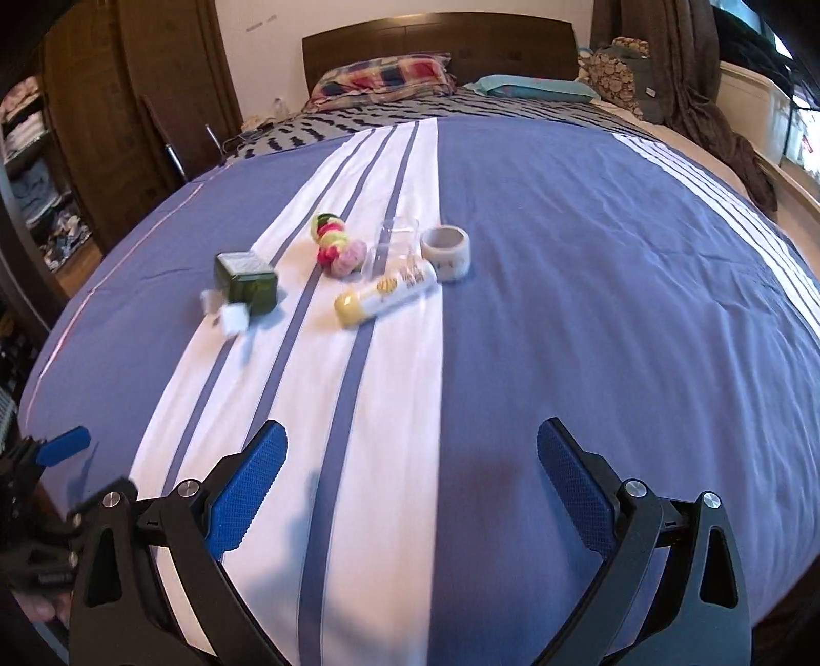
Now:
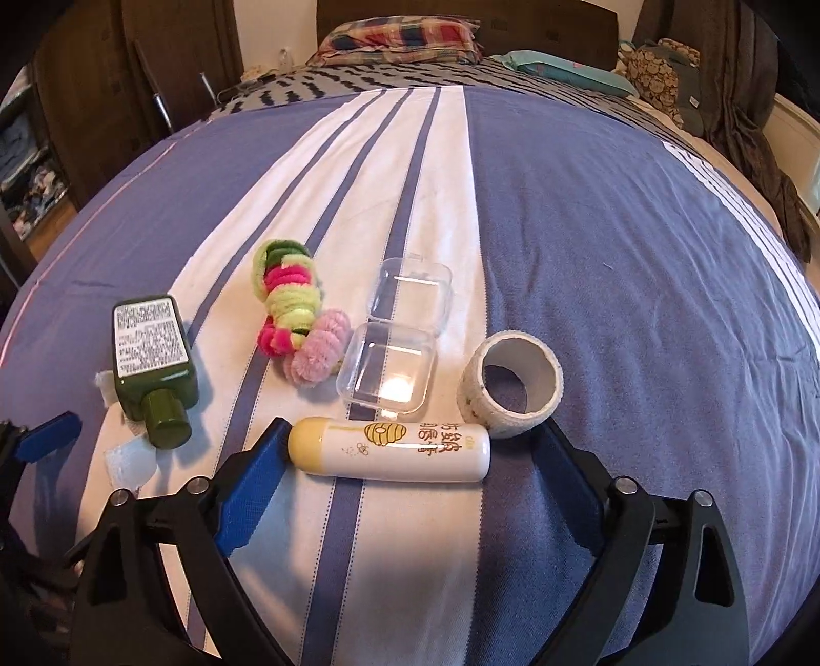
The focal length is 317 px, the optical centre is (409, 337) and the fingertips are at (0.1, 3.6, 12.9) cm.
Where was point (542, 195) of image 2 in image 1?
[482, 180]
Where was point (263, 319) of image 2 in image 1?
[317, 250]
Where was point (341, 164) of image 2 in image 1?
[351, 182]
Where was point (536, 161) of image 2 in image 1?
[483, 161]
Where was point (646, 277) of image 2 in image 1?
[553, 211]
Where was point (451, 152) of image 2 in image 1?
[424, 166]
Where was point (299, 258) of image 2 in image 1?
[337, 220]
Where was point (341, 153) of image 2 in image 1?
[349, 176]
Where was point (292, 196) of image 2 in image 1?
[321, 203]
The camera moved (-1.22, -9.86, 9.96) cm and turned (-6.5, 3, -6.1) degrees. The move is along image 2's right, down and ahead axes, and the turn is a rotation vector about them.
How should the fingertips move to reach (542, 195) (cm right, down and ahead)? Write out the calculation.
Match in image 1: (482, 180)
Lens distortion: noticeable, but triangulation still works here
With the camera's turn undone = (482, 180) rotated by (6.5, -3, 6.1) degrees = (488, 143)
Parallax in x = 488 - 542 = -54 px
Pixels from centre = 488 - 409 = 79 px
Depth = (focal length × move right - pixels from centre × move ahead) / parallax = (317 × (-1.22) - 79 × 9.96) / (-54) = (-386.74 - 786.84) / (-54) = -1173.58 / (-54) = 21.7 cm
Right of the camera ≈ 10.6 cm
Down from the camera ≈ -11.3 cm
Offset = (right, down, depth) - fingertips = (10.6, -11.3, 21.7) - (0.1, 3.6, 12.9) = (10.5, -14.9, 8.8) cm
Between the fingers? no
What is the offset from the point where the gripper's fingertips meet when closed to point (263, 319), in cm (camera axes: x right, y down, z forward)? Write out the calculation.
Match in image 1: (317, 250)
Lens distortion: too large to triangulate
Depth ≈ 14.9 cm
Right of the camera ≈ -7.4 cm
Down from the camera ≈ -0.9 cm
Offset = (right, down, depth) - fingertips = (-7.4, -0.9, 14.9) - (0.1, 3.6, 12.9) = (-7.5, -4.5, 2.0) cm
Between the fingers? no
